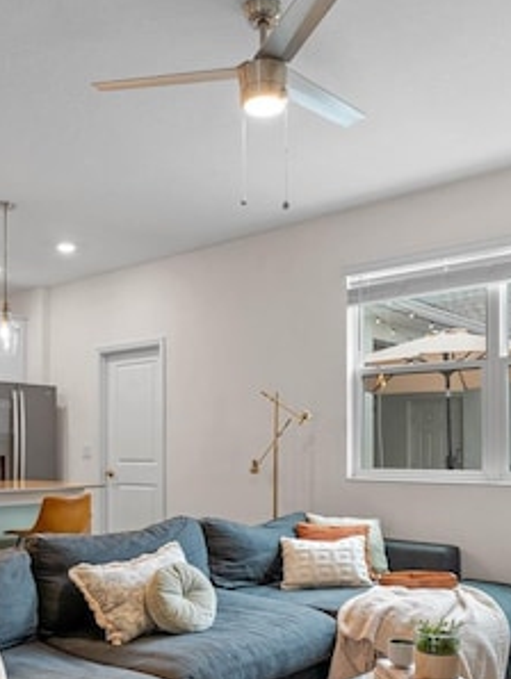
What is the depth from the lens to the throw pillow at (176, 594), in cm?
309.0
